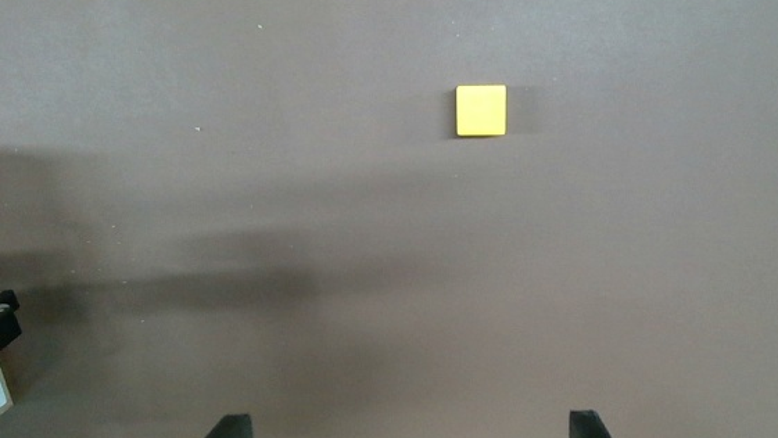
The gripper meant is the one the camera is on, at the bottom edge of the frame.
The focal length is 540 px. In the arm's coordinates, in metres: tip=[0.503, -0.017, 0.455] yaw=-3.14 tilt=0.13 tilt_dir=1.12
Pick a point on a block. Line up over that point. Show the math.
Block: pixel (481, 111)
Where the gripper would land: (456, 184)
Gap right in the picture ≈ 0.027 m
Gap up in the picture ≈ 0.081 m
Picture right, in the arm's axes = (cos(yaw), sin(yaw)) = (cos(-3.14), sin(-3.14)) = (-1.000, -0.002)
Picture up, in the arm's axes = (-sin(yaw), cos(yaw)) = (0.002, -1.000)
Move = gap right × picture right + gap up × picture up = 0.027 × (-1.000, -0.002) + 0.081 × (0.002, -1.000) = (-0.027, -0.081) m
Goal = tip + move = (0.503, -0.017) + (-0.027, -0.081) = (0.476, -0.098) m
Length of the move = √((-0.027)² + (-0.081)²) = 0.085 m
Lined up already (within 0.02 m)? 0.085 ≥ 0.02, so no
